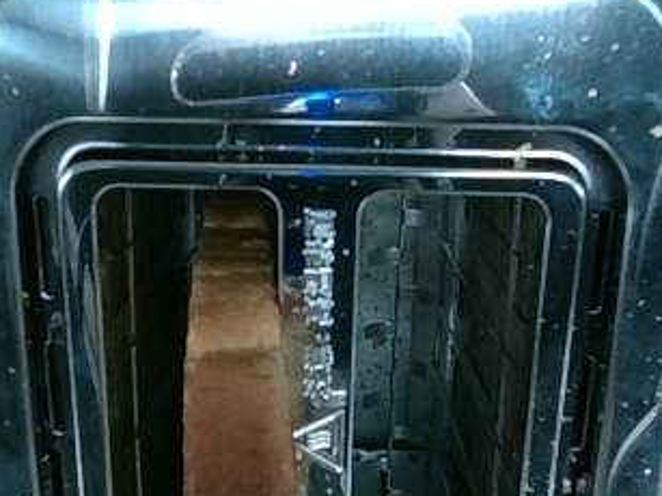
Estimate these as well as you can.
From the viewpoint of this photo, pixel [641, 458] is 179 millimetres away.
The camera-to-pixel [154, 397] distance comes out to 196 millimetres.
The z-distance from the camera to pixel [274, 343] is 150 millimetres.
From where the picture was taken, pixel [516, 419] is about 183 millimetres away.
